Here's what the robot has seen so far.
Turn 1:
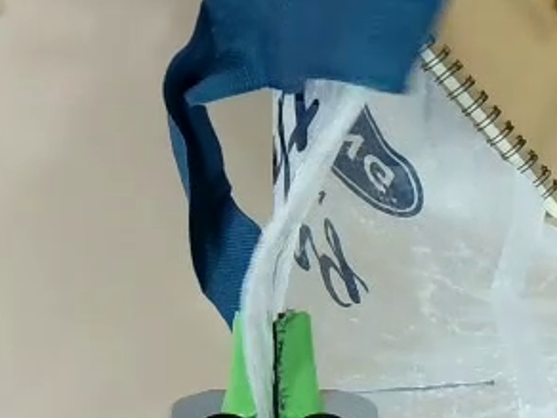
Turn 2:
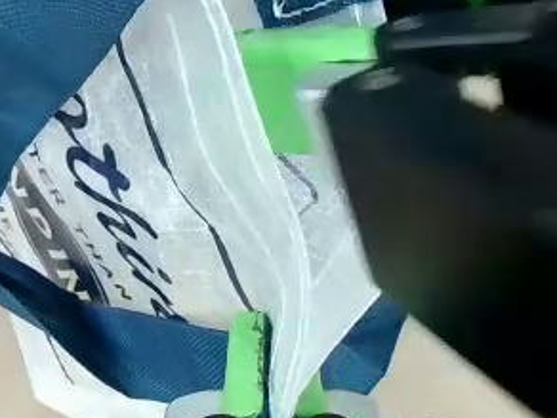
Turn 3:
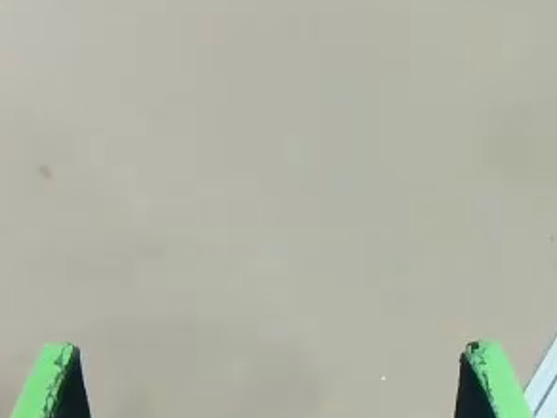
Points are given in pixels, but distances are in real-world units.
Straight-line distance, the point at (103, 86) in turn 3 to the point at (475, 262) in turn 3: 32.7 centimeters.
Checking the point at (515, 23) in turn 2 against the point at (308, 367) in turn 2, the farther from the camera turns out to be the point at (308, 367) in turn 2.
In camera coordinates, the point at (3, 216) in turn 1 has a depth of 36.2 centimeters.
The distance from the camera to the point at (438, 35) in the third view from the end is 25.8 centimeters.
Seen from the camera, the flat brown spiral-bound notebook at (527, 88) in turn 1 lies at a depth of 26.4 centimeters.
